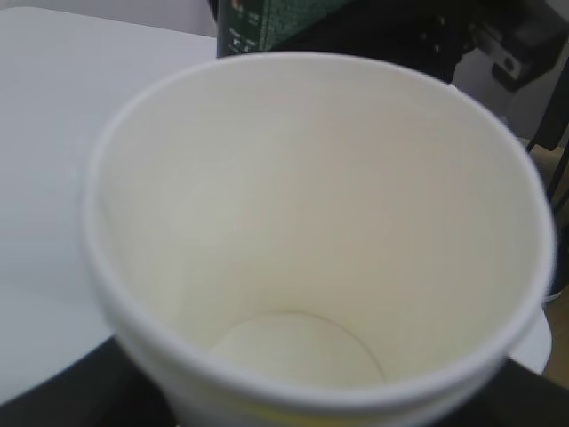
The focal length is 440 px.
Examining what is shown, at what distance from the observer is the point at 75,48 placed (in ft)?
1.64

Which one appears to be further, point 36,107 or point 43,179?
point 36,107

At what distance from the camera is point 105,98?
42.4 cm

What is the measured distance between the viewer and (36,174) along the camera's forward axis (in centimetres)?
32.3

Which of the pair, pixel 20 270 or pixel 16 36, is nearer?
pixel 20 270

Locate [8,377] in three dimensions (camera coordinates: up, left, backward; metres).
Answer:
(-0.083, 0.129, -0.206)

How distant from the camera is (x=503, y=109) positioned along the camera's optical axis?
164.1 cm

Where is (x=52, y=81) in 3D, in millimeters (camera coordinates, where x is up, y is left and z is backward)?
(116, 228, -435)

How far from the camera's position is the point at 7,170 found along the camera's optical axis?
324 mm

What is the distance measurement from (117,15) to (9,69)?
1.190 feet

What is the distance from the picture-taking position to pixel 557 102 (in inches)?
41.87

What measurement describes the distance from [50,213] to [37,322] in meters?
0.09

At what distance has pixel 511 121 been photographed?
5.461 feet

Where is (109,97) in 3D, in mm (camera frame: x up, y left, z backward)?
(98, 169, -427)

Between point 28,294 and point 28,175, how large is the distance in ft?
0.38

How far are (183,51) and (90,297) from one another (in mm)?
370

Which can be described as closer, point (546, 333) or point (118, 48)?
point (546, 333)

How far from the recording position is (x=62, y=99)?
41.2 cm

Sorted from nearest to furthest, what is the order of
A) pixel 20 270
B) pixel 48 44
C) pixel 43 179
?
pixel 20 270
pixel 43 179
pixel 48 44

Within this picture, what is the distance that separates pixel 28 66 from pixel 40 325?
1.079 ft

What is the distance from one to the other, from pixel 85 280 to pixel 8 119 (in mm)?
204

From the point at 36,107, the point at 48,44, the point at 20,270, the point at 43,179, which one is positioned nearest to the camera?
the point at 20,270

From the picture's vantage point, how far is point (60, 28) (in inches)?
21.05
